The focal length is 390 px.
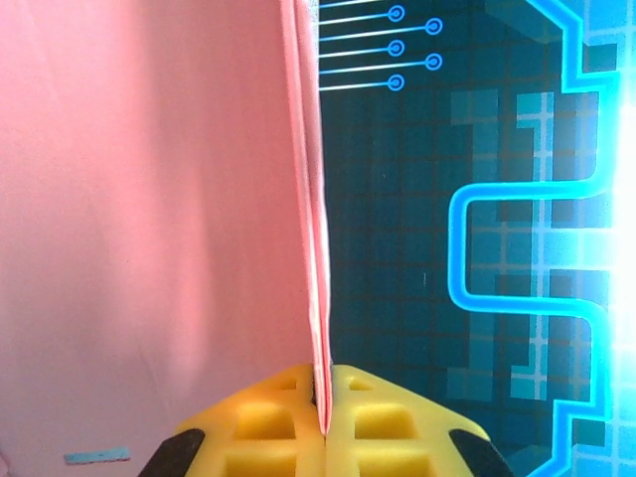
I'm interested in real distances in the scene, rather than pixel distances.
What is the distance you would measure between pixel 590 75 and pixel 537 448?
0.376m

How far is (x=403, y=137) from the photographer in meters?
0.416

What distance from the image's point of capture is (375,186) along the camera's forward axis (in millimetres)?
426

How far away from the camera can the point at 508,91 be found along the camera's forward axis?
0.389m

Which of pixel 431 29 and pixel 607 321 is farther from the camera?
pixel 431 29

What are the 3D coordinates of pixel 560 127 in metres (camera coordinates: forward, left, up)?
(0.379, -0.237, 0.113)

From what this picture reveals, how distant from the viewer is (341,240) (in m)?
0.437

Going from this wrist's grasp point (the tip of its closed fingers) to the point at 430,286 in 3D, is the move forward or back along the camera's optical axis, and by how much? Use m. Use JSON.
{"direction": "forward", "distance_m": 0.323}

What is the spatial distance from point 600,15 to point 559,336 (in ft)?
1.023

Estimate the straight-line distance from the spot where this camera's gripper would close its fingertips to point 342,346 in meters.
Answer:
0.359

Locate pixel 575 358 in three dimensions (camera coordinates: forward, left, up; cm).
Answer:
(38.4, -25.6, -11.5)

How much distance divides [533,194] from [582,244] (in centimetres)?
6.8

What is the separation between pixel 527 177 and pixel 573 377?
8.08 inches

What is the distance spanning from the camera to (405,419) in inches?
2.86

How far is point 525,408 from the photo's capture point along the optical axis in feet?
1.303

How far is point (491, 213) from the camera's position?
0.398 metres

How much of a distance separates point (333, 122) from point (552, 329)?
314 millimetres

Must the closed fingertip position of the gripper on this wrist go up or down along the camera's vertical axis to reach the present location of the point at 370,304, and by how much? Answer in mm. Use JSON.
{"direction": "down", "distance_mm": 34}

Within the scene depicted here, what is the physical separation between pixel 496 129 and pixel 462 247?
0.125m

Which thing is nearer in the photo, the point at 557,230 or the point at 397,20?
the point at 557,230

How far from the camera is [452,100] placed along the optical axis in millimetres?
402

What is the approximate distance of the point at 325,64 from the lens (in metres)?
0.432

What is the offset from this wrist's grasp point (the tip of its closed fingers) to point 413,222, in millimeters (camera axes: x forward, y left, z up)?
(324, -100, 57)

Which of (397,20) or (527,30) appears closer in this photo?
(527,30)

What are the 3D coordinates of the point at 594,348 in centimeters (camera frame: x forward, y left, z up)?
(37.9, -27.1, -10.4)
